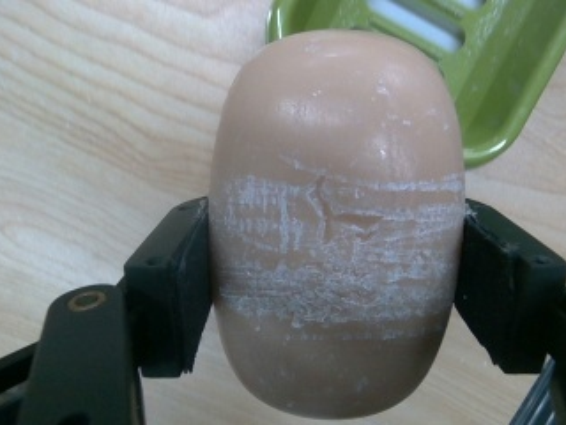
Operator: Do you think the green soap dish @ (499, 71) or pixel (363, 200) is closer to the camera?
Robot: Pixel (363, 200).
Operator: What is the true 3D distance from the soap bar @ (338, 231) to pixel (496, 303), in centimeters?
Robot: 3.4cm.
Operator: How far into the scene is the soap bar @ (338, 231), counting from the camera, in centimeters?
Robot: 6.5cm.
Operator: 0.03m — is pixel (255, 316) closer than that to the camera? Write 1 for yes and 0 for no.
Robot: 0
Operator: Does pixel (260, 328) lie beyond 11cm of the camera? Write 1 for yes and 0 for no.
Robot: 0
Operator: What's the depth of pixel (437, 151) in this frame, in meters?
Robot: 0.067m.
